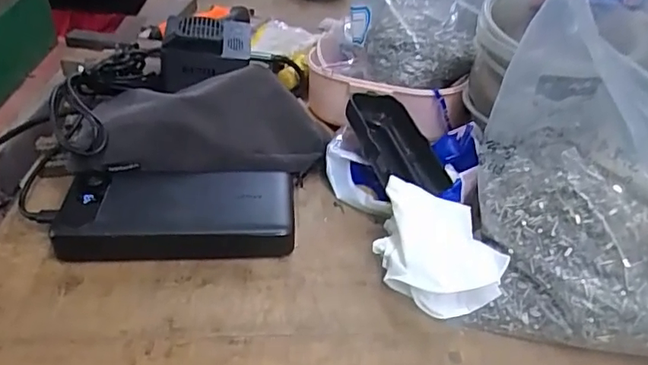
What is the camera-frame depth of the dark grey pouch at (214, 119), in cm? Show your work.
Edges: (70, 156), (319, 157)
Physical size across the line of sight ≈ 19.5 cm
Size in pixels = √((319 - 70)² + (157 - 156)²) = 249 px
Focal length ≈ 550 px
Depth = focal length · physical size / size in pixels = 550 · 19.5 / 249 = 43.1 cm
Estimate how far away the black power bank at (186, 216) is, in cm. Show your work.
Edges: (55, 217), (294, 216)
Physical size across the line of sight ≈ 16.7 cm
Size in pixels = √((294 - 55)² + (217 - 216)²) = 239 px
Depth = focal length · physical size / size in pixels = 550 · 16.7 / 239 = 38.4 cm
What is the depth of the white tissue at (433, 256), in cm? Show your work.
Edges: (374, 241), (501, 293)
Physical size across the line of sight ≈ 8.7 cm
Size in pixels = √((501 - 374)² + (293 - 241)²) = 137 px
Depth = focal length · physical size / size in pixels = 550 · 8.7 / 137 = 34.9 cm
